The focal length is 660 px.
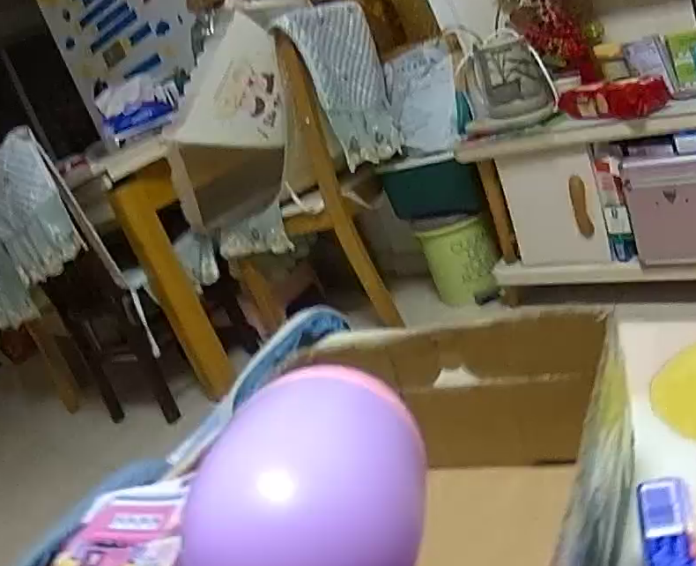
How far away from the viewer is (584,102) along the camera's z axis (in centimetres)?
125.0

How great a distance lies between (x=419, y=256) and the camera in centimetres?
188.4

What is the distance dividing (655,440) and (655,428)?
0.01 meters

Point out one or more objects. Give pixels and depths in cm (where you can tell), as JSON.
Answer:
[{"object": "pink box", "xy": [129, 544]}, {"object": "blue brick toy", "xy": [669, 539], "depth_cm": 22.0}, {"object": "table", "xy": [687, 356], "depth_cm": 41.0}, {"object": "cardboard box", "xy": [499, 389], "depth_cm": 34.4}]

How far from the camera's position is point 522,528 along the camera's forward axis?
320mm

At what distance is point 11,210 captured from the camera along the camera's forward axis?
1462 millimetres

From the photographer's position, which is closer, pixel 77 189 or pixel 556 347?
pixel 556 347

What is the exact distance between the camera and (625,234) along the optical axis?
1.28 meters

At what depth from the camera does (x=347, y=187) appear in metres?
1.66

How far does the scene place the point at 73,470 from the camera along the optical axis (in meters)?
1.73

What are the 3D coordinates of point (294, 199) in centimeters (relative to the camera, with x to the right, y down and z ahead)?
(-13.1, -21.0, 163.3)

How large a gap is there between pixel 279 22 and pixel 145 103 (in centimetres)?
42.1

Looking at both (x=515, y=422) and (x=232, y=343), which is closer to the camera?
(x=515, y=422)

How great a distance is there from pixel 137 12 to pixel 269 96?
1188mm

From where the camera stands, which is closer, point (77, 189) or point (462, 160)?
point (462, 160)

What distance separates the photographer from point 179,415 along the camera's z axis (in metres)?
1.74

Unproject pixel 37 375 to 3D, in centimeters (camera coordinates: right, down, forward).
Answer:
(-148.3, 40.2, 286.9)

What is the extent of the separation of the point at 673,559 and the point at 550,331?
0.13m
